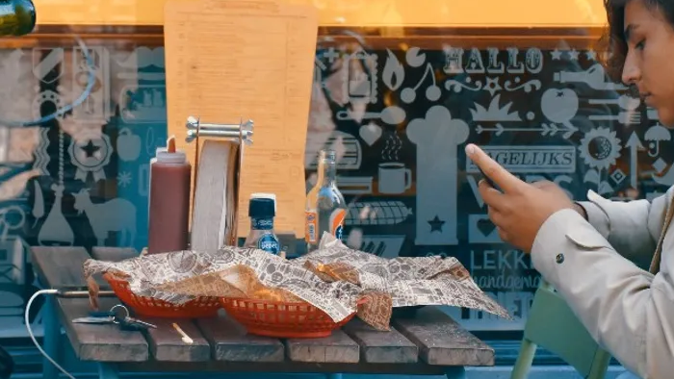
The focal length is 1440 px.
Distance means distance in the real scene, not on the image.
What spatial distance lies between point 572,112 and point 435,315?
1.66 m

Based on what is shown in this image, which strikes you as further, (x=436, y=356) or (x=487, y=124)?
(x=487, y=124)

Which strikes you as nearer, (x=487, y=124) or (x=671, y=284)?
(x=671, y=284)

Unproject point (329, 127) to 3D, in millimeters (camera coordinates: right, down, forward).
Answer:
(-21, -178, 4124)

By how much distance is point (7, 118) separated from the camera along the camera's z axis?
403 cm

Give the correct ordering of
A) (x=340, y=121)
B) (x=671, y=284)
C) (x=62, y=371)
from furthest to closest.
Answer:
(x=340, y=121) > (x=62, y=371) > (x=671, y=284)

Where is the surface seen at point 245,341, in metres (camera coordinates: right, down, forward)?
(-0.15, 0.25, 2.37)

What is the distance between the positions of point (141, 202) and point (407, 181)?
2.52ft

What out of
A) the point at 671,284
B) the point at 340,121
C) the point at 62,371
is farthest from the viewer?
the point at 340,121

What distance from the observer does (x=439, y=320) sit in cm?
265

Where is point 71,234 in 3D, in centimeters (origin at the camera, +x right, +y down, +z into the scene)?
(-75, 13, 405)

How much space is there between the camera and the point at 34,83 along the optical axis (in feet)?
13.2

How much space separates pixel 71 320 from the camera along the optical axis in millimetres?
2532

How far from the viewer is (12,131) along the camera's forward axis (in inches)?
159

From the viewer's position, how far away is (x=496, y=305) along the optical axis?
2.57 metres

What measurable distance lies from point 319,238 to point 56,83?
1.09 m

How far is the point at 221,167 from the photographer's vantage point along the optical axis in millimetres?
2890

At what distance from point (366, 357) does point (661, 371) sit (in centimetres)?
48

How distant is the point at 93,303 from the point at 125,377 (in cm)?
117

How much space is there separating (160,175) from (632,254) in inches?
38.3

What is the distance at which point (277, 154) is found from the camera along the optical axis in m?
3.88

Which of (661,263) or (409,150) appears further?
(409,150)

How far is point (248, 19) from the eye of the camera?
391 centimetres
